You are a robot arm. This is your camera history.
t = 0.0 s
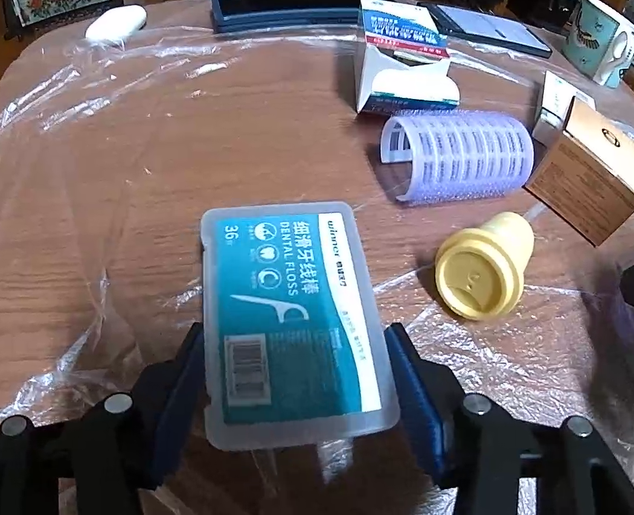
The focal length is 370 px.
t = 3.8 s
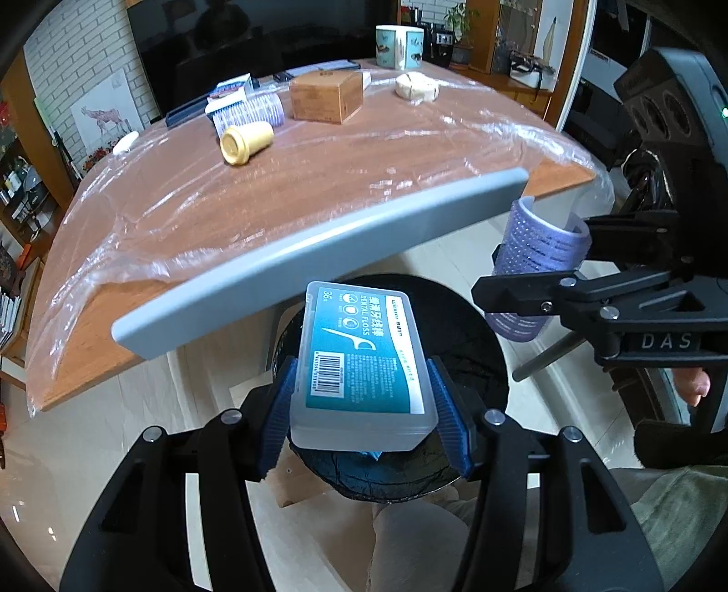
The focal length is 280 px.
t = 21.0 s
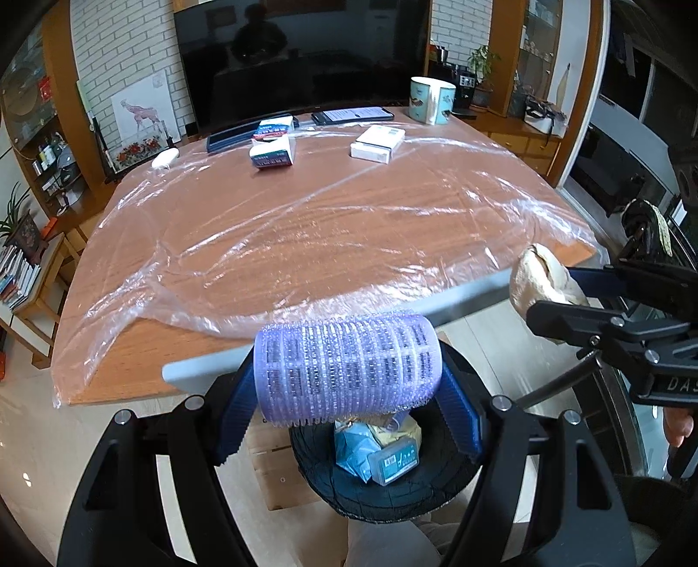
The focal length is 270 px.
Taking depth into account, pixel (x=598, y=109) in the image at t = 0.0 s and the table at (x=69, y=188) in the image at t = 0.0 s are 41.8 centimeters apart.
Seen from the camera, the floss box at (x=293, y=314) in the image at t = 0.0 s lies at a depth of 10.6 centimeters.
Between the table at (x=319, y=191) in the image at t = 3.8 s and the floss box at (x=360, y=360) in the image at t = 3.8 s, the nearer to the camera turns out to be the floss box.
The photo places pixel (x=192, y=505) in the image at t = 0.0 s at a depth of 9.7 centimeters.
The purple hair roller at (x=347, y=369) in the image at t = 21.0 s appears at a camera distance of 9.0 centimeters.
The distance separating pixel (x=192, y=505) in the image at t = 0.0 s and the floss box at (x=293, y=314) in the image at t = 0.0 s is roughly 7.3 centimeters.
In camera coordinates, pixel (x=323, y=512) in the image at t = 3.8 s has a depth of 70.6 centimeters.
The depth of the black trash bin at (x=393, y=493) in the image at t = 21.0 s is 27.8 centimeters.
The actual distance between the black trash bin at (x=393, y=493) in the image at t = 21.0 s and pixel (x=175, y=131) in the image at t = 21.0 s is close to 188.4 centimeters.
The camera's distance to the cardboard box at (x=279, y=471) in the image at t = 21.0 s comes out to 41.0 centimeters.
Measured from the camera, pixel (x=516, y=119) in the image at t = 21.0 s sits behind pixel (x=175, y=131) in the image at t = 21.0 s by 36.6 centimeters.
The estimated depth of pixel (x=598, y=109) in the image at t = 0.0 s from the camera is 25.4 centimeters.
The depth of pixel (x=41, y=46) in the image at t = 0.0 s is 23.4 centimeters.
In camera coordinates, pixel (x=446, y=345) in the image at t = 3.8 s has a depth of 34.4 centimeters.
